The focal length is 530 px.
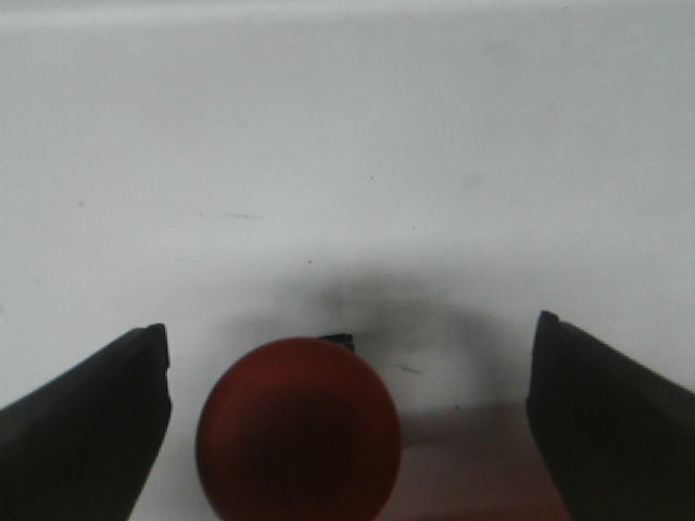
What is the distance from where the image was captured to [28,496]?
0.068 m

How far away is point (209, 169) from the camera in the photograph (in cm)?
17.5

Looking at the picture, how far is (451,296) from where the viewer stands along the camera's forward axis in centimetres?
17.1

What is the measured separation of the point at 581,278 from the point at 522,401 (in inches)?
1.74

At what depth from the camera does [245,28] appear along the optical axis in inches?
7.26

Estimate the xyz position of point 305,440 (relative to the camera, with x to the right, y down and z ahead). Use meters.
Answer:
(-0.007, 0.034, 0.091)

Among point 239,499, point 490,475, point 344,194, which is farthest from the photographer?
point 344,194

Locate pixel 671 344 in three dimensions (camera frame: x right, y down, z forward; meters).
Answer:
(0.103, 0.034, 0.172)

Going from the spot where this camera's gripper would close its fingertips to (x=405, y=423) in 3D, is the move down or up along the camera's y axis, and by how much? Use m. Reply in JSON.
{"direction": "down", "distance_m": 0.022}

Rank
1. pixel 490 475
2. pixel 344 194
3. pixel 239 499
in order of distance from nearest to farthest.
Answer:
pixel 239 499 → pixel 490 475 → pixel 344 194

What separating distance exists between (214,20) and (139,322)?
10.4 centimetres

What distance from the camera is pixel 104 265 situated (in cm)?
16.8

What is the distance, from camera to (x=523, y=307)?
6.75 inches

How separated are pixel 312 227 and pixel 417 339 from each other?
0.160 ft

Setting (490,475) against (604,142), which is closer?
(490,475)

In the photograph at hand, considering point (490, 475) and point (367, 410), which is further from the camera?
point (490, 475)

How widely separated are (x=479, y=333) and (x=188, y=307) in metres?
0.091

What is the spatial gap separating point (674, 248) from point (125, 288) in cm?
17.7

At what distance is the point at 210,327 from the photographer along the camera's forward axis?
166 mm

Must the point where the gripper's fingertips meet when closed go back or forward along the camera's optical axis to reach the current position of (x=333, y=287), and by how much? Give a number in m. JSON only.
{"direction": "forward", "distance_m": 0.054}

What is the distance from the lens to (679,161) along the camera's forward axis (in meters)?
0.184

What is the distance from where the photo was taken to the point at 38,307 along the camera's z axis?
0.542 ft

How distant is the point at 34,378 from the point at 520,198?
0.530 feet

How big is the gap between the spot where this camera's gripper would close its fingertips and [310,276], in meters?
0.059

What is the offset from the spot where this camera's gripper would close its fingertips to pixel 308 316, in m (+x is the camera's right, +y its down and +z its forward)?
(-0.012, -0.009, 0.052)

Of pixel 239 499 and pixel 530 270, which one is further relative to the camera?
pixel 530 270

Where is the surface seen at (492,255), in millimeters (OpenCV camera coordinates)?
(47, 6, 174)
